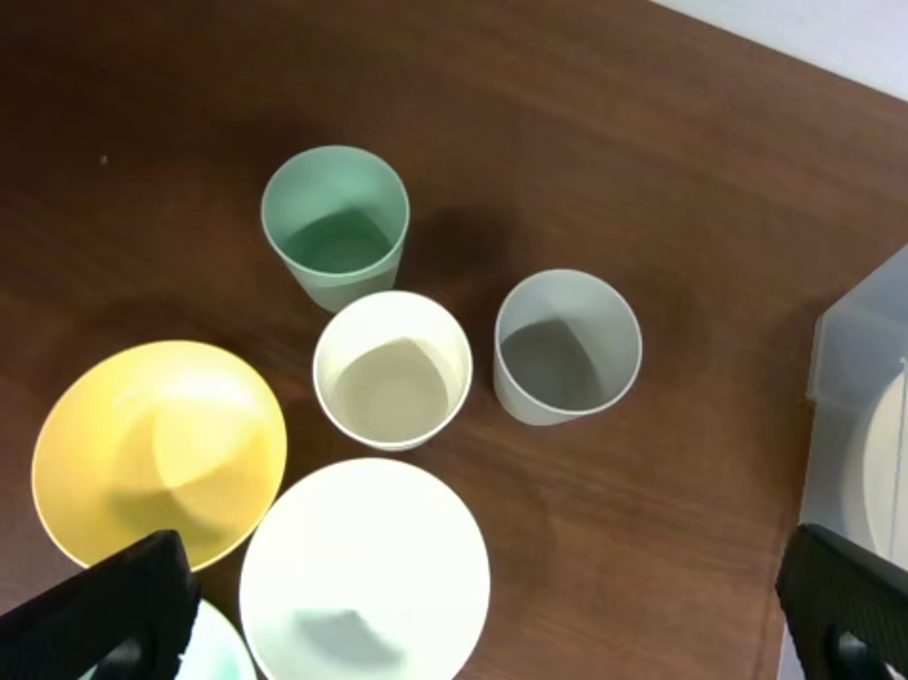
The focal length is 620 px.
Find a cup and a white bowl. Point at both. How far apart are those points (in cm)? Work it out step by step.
Cup: pixel (570, 342), depth ~ 38.6 cm
White bowl: pixel (363, 585), depth ~ 33.9 cm
Difference across the image ~ 18.0 cm
Depth difference = 38.6 - 33.9 = 4.7 cm
Distance = sqrt(difference across the image**2 + depth difference**2) = sqrt(18.0**2 + 4.7**2) = 18.6 cm
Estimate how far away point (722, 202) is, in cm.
45.9
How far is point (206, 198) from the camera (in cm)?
41.0
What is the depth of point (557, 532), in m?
0.36
